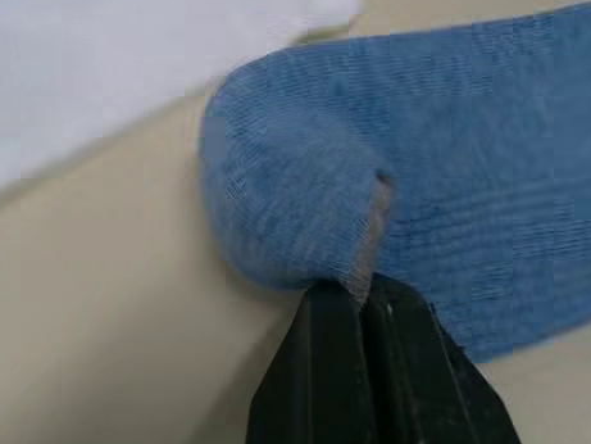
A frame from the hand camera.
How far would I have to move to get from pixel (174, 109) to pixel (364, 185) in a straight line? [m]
0.077 meters

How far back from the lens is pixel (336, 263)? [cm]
8.2 centimeters

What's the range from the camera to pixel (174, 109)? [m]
0.150 meters

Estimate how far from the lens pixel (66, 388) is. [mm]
98 millimeters

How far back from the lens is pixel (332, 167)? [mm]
98 millimeters

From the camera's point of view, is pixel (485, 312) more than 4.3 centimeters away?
Yes

